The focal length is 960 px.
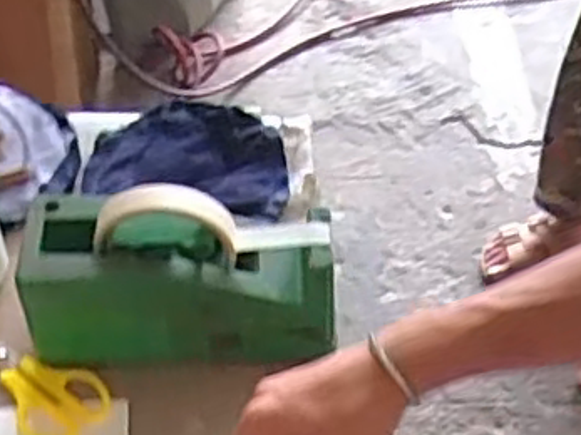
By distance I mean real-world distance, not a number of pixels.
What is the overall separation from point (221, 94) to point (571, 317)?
163.0 cm

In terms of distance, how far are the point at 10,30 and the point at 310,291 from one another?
1421 mm

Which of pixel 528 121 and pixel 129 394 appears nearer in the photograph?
pixel 129 394

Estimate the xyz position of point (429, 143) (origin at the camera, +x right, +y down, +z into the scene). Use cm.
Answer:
(29.0, -15.6, 199.0)

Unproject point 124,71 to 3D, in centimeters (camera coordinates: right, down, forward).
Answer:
(-32.5, -28.8, 193.1)

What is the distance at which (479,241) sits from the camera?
5.896 ft

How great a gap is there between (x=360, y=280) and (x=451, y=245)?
0.668 ft

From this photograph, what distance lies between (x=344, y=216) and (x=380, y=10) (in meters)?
0.644

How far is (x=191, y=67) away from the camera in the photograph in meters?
2.060

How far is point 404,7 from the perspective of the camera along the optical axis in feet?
7.399

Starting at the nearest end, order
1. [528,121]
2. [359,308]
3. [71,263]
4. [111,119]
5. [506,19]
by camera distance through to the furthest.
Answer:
[71,263] → [111,119] → [359,308] → [528,121] → [506,19]

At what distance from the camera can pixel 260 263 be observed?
0.637 m

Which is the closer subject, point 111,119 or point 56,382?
point 56,382

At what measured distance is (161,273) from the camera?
625 mm

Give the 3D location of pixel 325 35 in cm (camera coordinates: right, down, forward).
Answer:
(8.1, -41.4, 219.6)

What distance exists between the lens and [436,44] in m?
2.161

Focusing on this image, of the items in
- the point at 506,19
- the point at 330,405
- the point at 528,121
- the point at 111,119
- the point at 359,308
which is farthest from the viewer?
the point at 506,19

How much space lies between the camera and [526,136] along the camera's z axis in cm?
197.9

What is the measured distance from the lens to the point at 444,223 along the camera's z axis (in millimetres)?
1842

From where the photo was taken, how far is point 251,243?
0.629 metres

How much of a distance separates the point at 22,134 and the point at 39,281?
228 mm

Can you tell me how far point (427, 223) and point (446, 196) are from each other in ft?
0.264

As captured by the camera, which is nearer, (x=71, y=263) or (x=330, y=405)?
(x=330, y=405)
